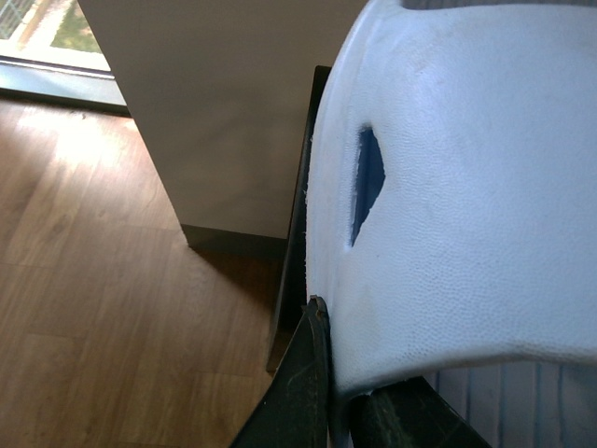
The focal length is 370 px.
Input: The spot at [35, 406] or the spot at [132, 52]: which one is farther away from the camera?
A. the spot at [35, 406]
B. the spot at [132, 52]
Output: A.
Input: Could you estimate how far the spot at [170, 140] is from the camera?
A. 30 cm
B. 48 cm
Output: B.
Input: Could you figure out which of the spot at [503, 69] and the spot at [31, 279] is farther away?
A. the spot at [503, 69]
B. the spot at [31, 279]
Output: B.
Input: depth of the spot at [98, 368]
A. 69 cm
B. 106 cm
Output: A.
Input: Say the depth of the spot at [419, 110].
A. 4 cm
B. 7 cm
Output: B.
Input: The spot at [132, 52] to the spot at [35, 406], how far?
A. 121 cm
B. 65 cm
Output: B.
